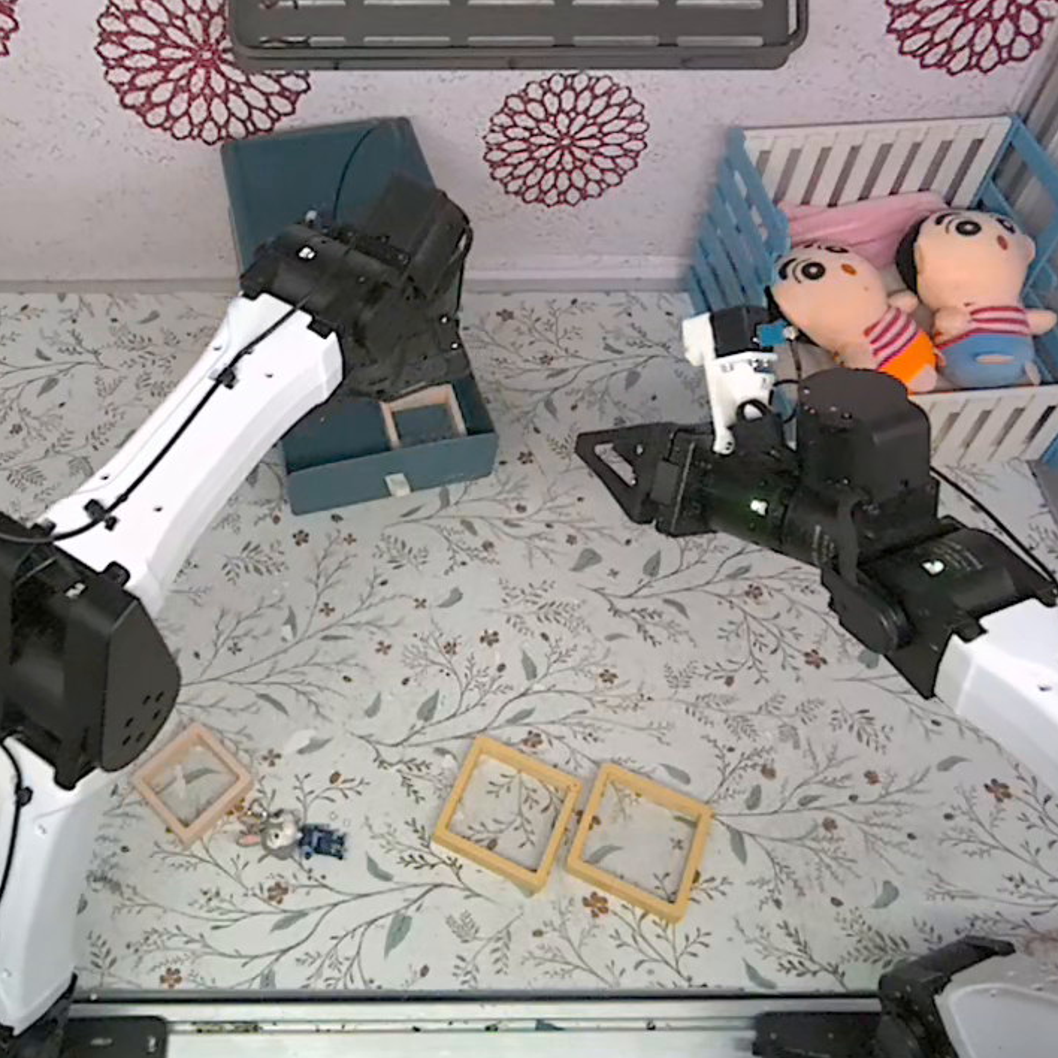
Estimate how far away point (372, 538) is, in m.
1.03
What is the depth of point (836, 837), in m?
0.87
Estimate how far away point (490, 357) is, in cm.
118.4
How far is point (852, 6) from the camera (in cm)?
104.1
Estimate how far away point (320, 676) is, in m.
0.95
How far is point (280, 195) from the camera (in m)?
1.00
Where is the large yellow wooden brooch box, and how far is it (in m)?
(511, 813), 0.875 m
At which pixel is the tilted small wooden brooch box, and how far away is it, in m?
(192, 780), 0.892 m
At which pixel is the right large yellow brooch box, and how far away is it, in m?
(634, 834), 0.863 m
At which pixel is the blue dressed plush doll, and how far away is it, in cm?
(964, 266), 104.1 cm
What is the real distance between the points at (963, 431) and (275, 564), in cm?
65.5
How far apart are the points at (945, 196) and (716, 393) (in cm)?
63.7
